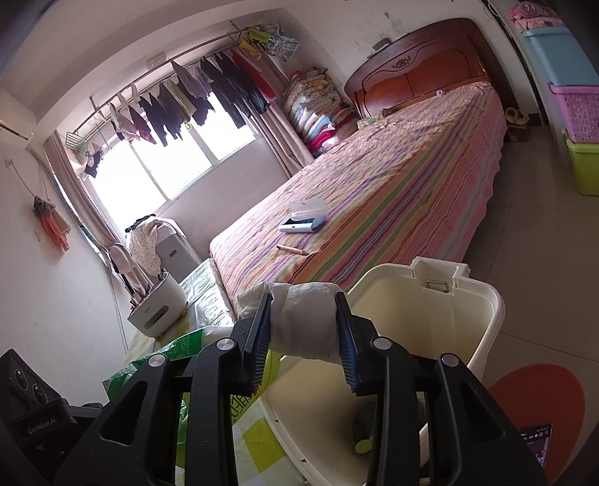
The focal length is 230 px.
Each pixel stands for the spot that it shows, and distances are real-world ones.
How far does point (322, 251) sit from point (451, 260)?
1.386 ft

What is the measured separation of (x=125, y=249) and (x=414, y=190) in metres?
1.932

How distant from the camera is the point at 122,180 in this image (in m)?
2.090

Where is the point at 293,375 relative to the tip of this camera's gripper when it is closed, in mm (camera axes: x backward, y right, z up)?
(-94, -9, -107)

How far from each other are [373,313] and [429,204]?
0.397m

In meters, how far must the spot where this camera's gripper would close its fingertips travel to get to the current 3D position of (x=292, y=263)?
0.298

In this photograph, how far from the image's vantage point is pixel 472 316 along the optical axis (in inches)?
6.83

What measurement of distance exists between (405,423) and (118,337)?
4.862 feet

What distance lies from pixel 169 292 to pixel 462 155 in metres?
1.024

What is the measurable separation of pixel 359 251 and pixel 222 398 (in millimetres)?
408

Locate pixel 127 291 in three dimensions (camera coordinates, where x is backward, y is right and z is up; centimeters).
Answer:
(-140.6, -136.8, -36.1)

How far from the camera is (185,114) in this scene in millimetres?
1870

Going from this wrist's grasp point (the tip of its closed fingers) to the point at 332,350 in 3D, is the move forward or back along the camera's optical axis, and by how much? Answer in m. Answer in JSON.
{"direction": "back", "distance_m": 0.027}

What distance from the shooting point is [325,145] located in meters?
2.511

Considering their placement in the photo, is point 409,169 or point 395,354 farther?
point 409,169

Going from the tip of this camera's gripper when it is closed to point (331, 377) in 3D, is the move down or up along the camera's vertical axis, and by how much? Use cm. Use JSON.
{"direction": "down", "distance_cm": 12.2}

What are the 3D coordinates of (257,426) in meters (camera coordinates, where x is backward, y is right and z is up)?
(-0.172, -0.043, -0.178)

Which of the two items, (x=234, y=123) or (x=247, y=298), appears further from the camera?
(x=234, y=123)

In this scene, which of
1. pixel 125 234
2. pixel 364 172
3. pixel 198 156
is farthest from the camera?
pixel 198 156

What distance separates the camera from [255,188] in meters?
2.848

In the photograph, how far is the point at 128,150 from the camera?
2.093m

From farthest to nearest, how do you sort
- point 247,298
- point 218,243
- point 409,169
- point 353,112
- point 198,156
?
point 198,156, point 353,112, point 218,243, point 409,169, point 247,298

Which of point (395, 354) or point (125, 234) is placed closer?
point (395, 354)

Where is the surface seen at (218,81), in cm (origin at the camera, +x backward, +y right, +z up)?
(-193.1, -90.3, 178.9)

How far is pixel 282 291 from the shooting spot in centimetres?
11.4

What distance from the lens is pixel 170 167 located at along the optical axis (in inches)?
94.33

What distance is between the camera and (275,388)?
0.213 meters
